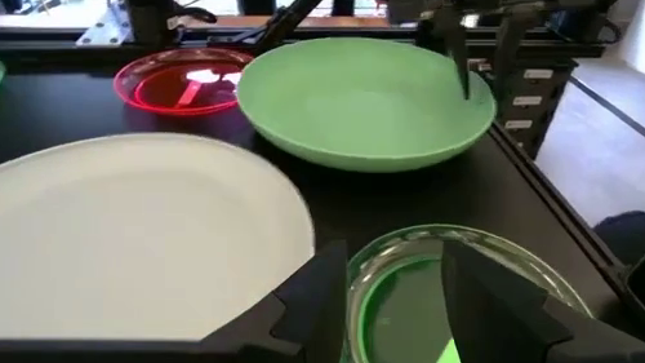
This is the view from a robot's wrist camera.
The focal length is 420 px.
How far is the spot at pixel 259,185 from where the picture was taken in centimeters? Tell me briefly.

The depth is 32.1 cm.

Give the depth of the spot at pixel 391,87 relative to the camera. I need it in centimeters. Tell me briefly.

I'd estimate 46.8 cm.

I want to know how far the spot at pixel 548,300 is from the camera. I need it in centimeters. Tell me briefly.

The spot at pixel 548,300 sits about 6.9 cm away.

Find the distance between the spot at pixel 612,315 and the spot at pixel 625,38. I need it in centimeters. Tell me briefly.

Close to 300.5 cm.

